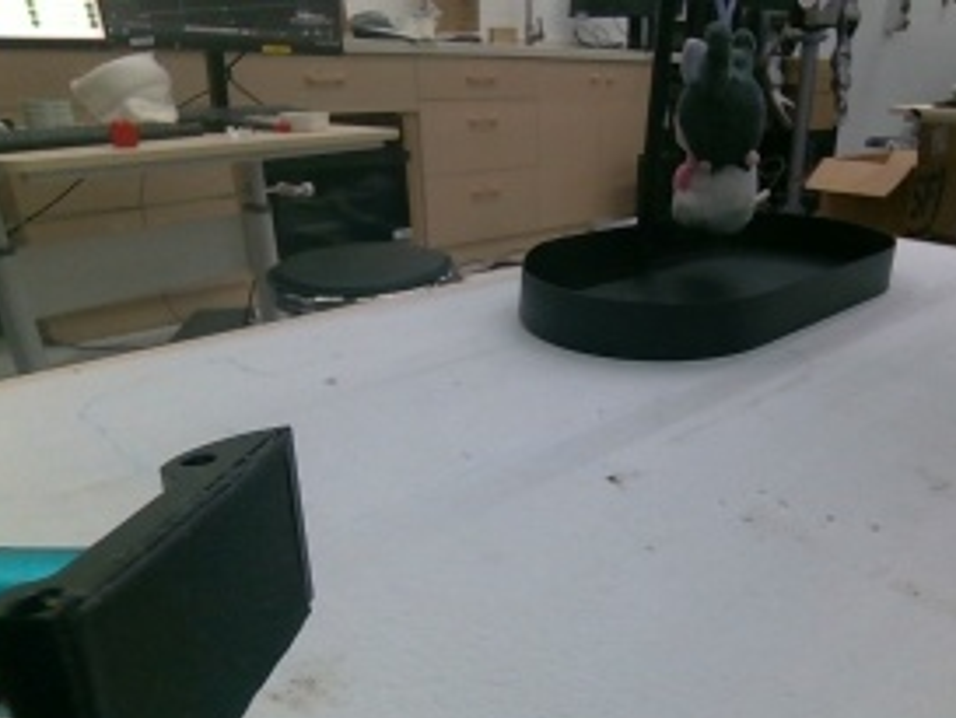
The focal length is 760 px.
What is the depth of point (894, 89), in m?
3.271
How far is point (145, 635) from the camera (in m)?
0.061
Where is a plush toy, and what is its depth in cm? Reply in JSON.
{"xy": [719, 113], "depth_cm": 46.0}
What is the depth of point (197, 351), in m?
0.384
